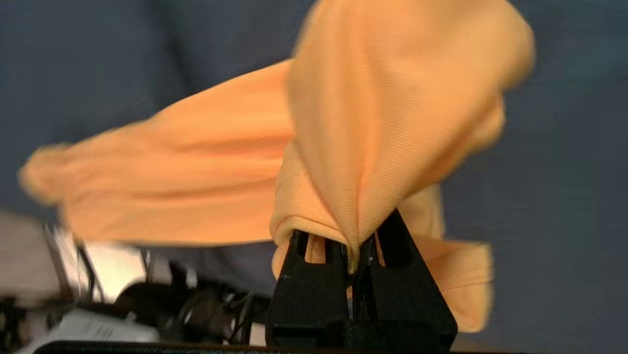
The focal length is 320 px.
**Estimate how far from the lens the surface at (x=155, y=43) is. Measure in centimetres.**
31 cm

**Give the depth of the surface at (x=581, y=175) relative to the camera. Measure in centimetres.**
22 cm

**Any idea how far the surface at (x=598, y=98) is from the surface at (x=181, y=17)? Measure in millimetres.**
332 mm

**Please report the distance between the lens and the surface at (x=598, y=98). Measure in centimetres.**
21 cm

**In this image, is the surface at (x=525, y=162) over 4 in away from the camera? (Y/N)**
Y

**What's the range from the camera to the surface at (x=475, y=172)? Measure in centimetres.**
25 cm

